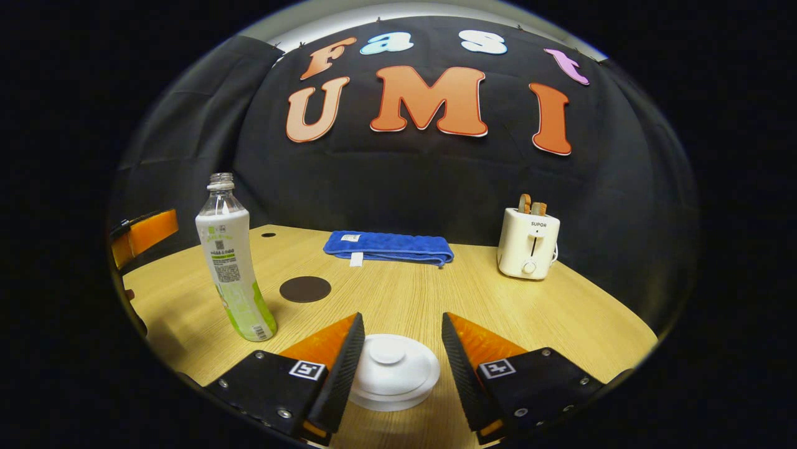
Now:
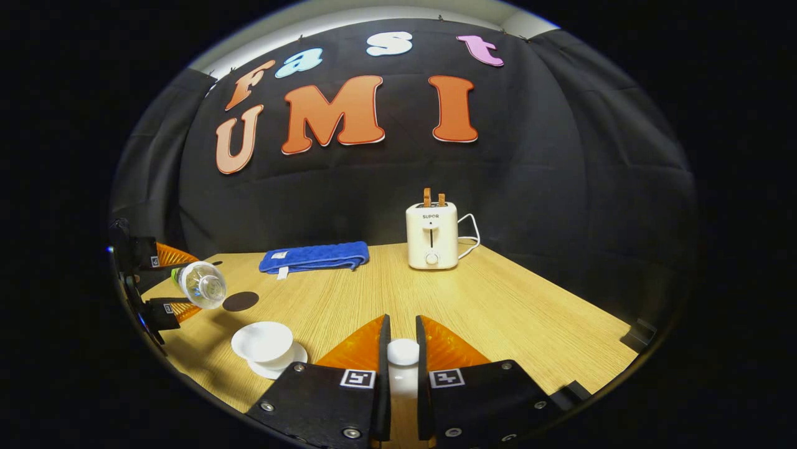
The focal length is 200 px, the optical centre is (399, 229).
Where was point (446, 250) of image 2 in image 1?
[543, 261]
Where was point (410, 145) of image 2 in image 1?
[509, 147]
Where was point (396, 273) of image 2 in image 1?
[487, 277]
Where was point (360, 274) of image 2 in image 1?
[449, 273]
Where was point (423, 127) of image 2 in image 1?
[523, 131]
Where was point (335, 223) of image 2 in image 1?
[419, 213]
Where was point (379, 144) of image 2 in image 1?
[479, 140]
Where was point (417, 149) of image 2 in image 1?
[515, 152]
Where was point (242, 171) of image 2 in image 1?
[317, 141]
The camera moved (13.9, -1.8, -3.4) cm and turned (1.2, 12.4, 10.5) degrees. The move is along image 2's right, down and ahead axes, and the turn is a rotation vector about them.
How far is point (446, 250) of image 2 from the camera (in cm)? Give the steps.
Match in image 1: (543, 261)
Lens distortion: too large to triangulate
Estimated depth ≈ 45.8 cm
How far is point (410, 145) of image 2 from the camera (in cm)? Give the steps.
Match in image 1: (509, 147)
Lens distortion: too large to triangulate
Estimated depth ≈ 61.6 cm
